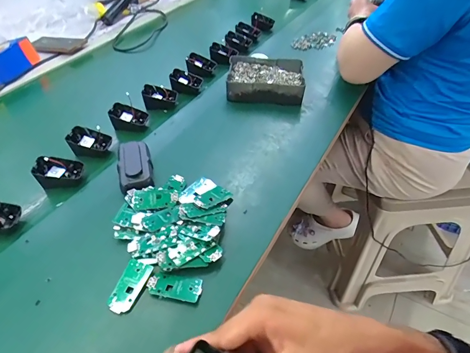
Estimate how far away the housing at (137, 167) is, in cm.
52.8
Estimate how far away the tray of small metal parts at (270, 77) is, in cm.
70.4
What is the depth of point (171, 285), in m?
0.392
